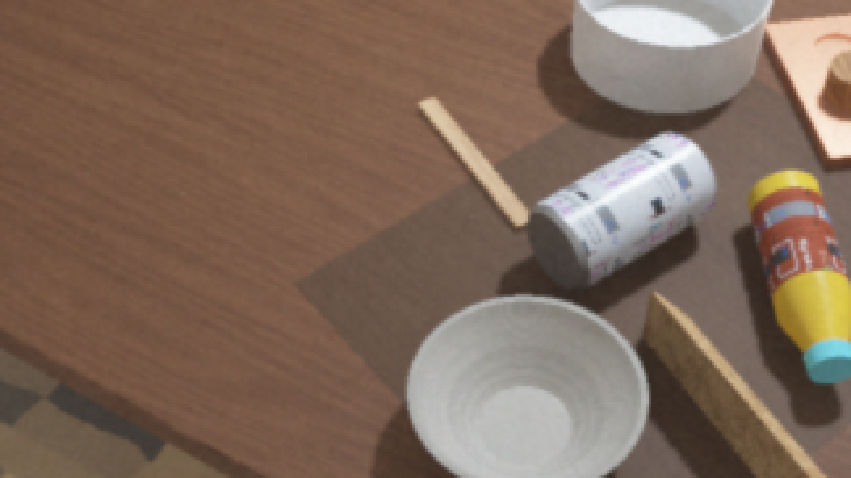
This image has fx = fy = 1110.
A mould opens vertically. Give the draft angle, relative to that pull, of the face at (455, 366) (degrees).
44

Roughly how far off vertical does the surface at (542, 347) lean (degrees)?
45

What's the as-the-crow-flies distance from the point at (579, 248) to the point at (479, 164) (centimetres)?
15

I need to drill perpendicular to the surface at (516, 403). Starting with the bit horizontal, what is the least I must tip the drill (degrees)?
90

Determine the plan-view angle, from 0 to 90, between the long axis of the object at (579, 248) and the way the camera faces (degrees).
58

